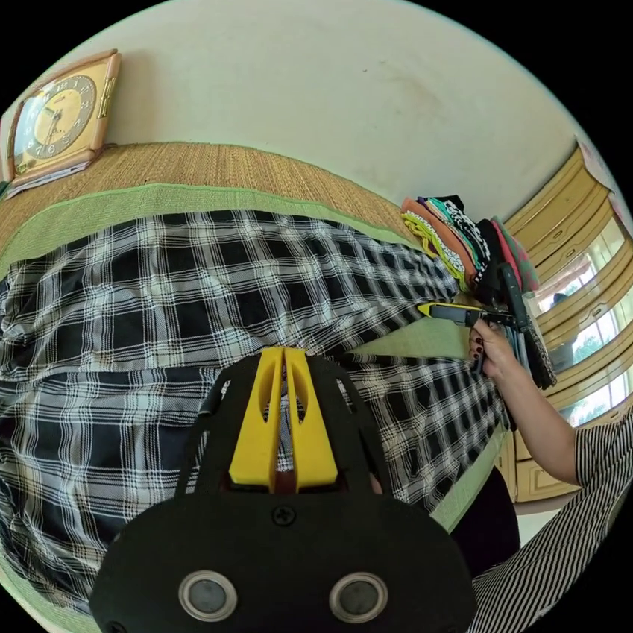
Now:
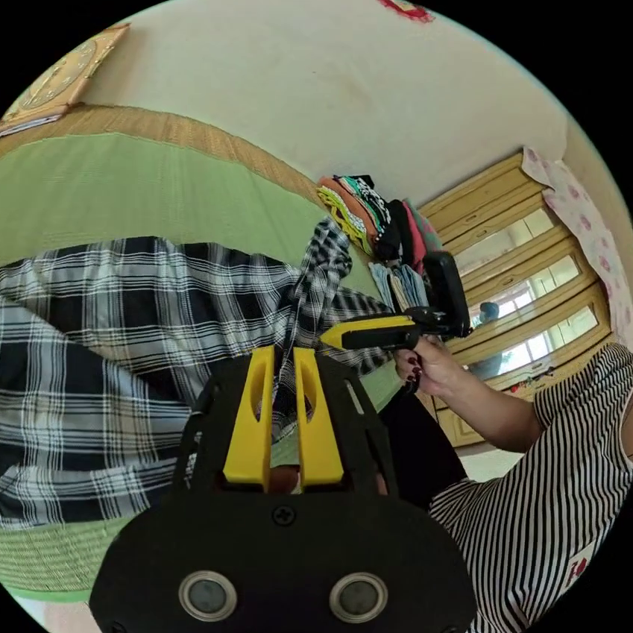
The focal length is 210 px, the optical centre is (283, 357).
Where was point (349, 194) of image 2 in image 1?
[439, 221]
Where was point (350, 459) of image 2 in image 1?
on the gripper
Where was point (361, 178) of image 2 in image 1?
[450, 200]
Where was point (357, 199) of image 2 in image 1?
[450, 227]
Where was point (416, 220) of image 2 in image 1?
[508, 243]
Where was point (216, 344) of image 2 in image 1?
hidden
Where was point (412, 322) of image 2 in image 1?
moved
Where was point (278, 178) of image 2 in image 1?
[362, 212]
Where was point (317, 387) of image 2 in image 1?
moved
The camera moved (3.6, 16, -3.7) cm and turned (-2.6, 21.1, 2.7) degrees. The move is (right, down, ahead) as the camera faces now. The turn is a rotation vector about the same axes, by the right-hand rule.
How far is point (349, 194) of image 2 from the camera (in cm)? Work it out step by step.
In image 1: (439, 221)
Lens distortion: too large to triangulate
Depth by eye ≈ 71.6 cm
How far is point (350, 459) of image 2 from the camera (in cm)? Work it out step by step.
In image 1: it moves with the camera, so can't triangulate
Depth by eye ≈ 6.5 cm
